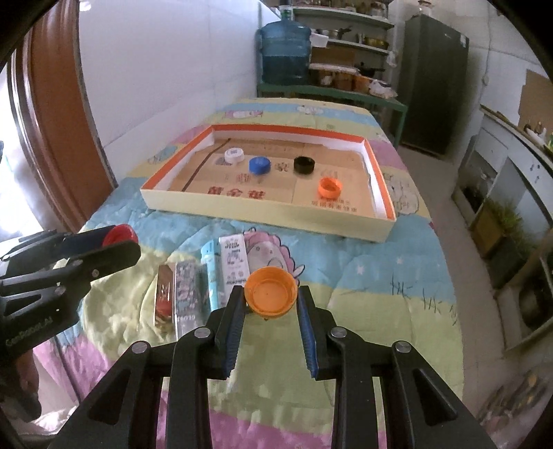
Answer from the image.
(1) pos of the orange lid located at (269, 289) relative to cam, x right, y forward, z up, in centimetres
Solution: (-0.2, 12.2, -3.1)
